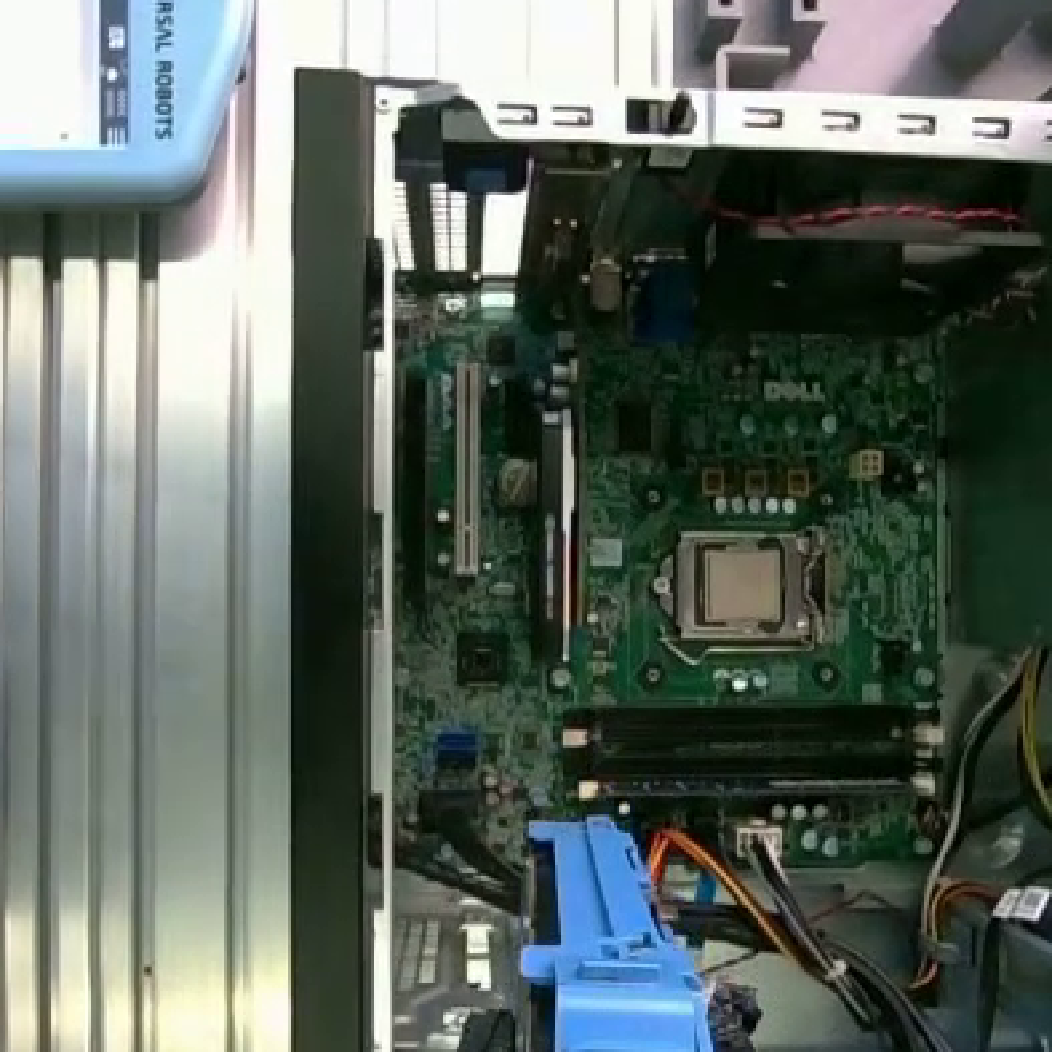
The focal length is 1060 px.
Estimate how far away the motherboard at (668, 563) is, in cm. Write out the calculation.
True size ~ 20.1 cm
Endpoints: (664, 824), (672, 343)
Size in pixels = sqrt((672 - 664)**2 + (824 - 343)**2) = 481 px
Distance from the camera = focal length * true size / size in pixels = 1060 * 20.1 / 481 = 44.3 cm
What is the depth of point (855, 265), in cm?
33.1
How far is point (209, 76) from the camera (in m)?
0.406
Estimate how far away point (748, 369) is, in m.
0.448
